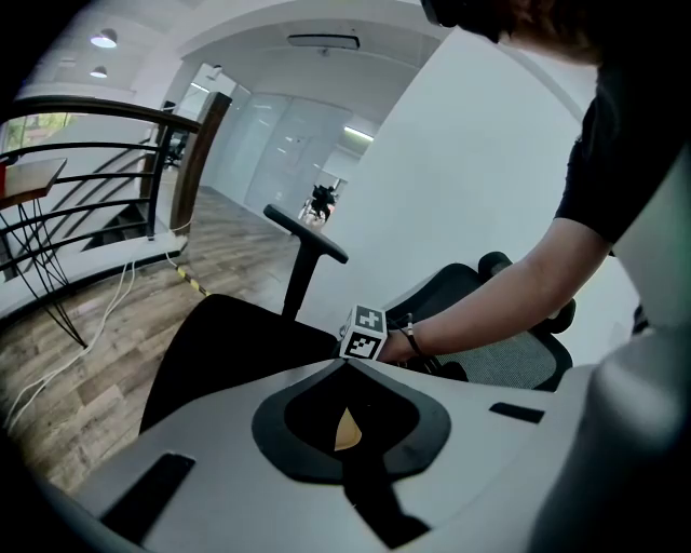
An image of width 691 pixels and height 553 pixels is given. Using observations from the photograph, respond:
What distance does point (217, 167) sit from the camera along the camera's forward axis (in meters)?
2.681

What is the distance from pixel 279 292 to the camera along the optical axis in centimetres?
142.5

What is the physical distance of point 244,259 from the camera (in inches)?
60.13

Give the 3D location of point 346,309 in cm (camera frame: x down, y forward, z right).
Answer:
(14.2, 72.8, 1.2)

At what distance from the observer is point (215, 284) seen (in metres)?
1.061

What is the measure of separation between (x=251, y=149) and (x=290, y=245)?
2.235m

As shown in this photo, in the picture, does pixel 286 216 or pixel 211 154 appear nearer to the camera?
pixel 286 216

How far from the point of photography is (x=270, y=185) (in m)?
2.607

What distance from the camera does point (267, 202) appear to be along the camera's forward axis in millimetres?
2728

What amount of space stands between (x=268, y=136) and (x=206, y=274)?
290.8 cm

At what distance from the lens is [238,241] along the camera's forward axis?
1.732 m

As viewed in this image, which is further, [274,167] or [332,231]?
[274,167]

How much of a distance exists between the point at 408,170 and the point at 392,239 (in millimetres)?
265

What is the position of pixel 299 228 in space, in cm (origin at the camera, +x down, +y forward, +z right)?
(-11.6, 36.4, -10.2)

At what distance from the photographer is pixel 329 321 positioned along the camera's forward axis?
76.9 centimetres

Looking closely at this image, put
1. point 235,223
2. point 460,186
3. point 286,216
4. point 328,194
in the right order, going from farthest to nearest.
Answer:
1. point 328,194
2. point 235,223
3. point 460,186
4. point 286,216

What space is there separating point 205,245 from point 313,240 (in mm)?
1618

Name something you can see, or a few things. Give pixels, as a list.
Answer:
- dish (347, 429)
- black railing (190, 162)
